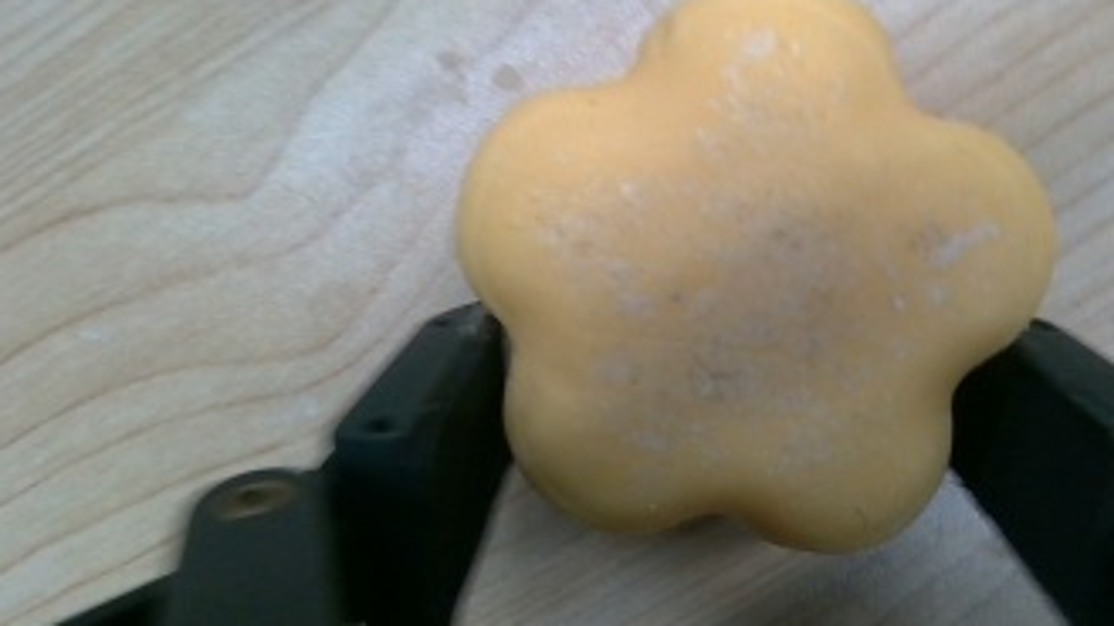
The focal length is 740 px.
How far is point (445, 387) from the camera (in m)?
0.073
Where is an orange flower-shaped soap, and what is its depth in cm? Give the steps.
Position in the image: (760, 245)
Endpoints: (541, 96), (940, 477)
Size in pixels = sqrt((940 - 541)^2 + (477 - 96)^2) = 552 px
Real size: about 5.5 cm
Depth = focal length * real size / size in pixels = 740 * 5.5 / 552 = 7.4 cm
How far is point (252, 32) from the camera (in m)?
0.103
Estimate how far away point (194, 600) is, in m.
0.054
